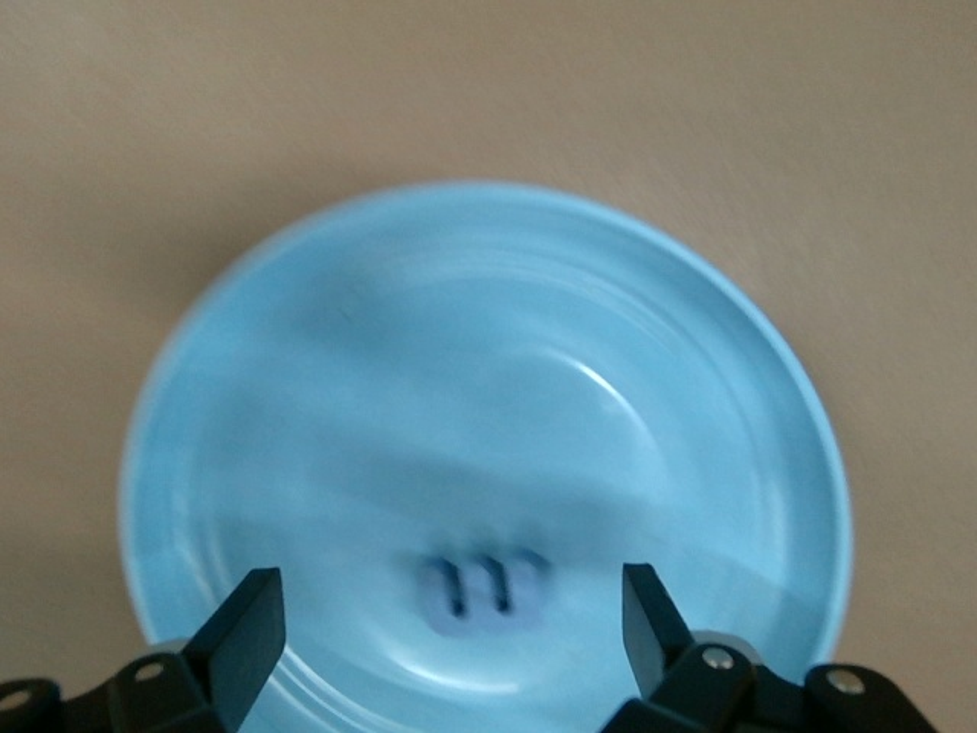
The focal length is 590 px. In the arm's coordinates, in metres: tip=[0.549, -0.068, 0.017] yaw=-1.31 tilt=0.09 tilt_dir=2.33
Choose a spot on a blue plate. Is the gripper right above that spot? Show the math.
Blue plate: pixel (733, 428)
Spot straight below the gripper: (460, 555)
Offset right in the image ~ 0.078 m
Offset up in the image ~ 0.042 m
Image right, in the arm's axes = (cos(yaw), sin(yaw)) = (cos(-1.31), sin(-1.31)) = (0.258, -0.966)
Image up, in the arm's axes = (-sin(yaw), cos(yaw)) = (0.966, 0.258)
Move = offset right * image right + offset up * image up = 0.078 * (0.258, -0.966) + 0.042 * (0.966, 0.258) = (0.061, -0.065) m
Target = tip + move = (0.549, -0.068) + (0.061, -0.065) = (0.610, -0.133) m
Distance to move = sqrt(0.061**2 + (-0.065)**2) = 0.089 m
Lined up (within 0.02 m)? 0.089 >= 0.02, so no
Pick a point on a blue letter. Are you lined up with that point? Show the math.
Blue letter: pixel (486, 585)
Spot straight below the gripper: (460, 555)
Offset right in the image ~ 0.008 m
Offset up in the image ~ -0.008 m
Image right, in the arm's axes = (cos(yaw), sin(yaw)) = (cos(-1.31), sin(-1.31)) = (0.258, -0.966)
Image up, in the arm's axes = (-sin(yaw), cos(yaw)) = (0.966, 0.258)
Move = offset right * image right + offset up * image up = 0.008 * (0.258, -0.966) + (-0.008) * (0.966, 0.258) = (-0.006, -0.010) m
Target = tip + move = (0.549, -0.068) + (-0.006, -0.010) = (0.543, -0.078) m
Distance to move = sqrt((-0.006)**2 + (-0.010)**2) = 0.012 m
Lined up (within 0.02 m)? 0.012 < 0.02, so yes
